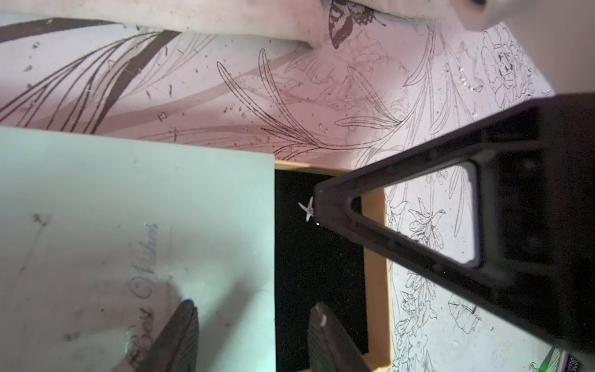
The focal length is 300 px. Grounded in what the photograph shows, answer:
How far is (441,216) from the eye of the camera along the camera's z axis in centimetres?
26.4

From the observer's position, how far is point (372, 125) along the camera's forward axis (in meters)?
0.218

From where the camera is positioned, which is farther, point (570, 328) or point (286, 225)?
point (286, 225)

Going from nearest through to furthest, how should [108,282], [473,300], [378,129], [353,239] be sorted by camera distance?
1. [108,282]
2. [473,300]
3. [353,239]
4. [378,129]

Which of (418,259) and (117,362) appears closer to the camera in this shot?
(117,362)

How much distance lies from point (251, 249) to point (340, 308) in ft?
0.220

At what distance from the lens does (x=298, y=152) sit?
176 millimetres

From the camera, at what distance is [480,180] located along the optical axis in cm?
11.8

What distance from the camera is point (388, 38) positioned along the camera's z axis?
0.238 metres

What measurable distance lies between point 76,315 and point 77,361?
0.45 inches

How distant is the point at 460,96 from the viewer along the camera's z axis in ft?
0.991

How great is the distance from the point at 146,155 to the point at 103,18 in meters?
0.065

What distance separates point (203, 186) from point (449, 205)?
23.1 centimetres

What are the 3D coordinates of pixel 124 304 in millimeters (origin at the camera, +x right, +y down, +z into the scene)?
(-52, 33, 86)

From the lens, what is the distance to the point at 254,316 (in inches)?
4.46

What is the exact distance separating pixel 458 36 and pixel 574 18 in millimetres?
232

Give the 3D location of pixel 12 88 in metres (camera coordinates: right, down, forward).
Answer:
(-0.105, -0.033, 0.093)

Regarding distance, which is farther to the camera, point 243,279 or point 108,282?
point 243,279

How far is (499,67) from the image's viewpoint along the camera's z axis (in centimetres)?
36.4

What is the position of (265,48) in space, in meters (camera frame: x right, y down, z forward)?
(-0.019, -0.075, 0.165)

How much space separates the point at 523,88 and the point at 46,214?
48.9 centimetres

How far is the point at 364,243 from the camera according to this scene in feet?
0.403

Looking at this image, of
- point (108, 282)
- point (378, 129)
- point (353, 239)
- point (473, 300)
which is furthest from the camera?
point (378, 129)
